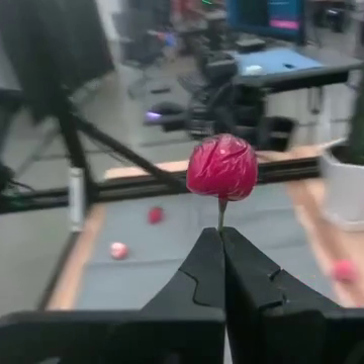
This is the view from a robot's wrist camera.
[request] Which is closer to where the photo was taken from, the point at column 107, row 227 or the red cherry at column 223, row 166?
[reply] the red cherry at column 223, row 166
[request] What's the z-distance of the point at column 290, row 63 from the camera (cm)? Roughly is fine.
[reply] approximately 118 centimeters
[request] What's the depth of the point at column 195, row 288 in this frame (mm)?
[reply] approximately 65 millimeters
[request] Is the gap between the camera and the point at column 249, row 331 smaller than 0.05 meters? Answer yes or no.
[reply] no
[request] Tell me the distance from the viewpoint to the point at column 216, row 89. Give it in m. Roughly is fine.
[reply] approximately 0.59 meters
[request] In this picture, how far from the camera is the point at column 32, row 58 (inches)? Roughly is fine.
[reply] approximately 26 inches
